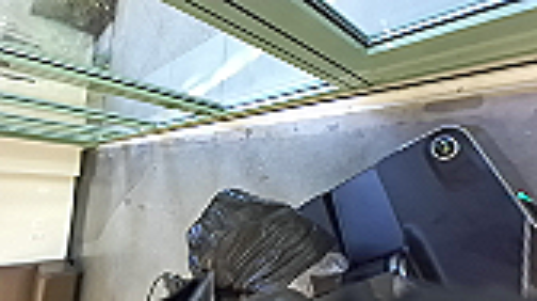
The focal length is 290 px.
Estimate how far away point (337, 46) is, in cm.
78.4
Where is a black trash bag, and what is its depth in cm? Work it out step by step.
Pixel: (257, 244)
Edge pixels: (201, 212), (293, 276)
Size in the image = √((293 - 201)² + (276 - 212)²) = 112 px
Real size ≈ 25.8 cm
Distance = focal length × real size / size in the image = 290 × 25.8 / 112 = 66.8 cm
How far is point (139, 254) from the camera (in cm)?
243.2
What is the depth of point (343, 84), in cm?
107.5
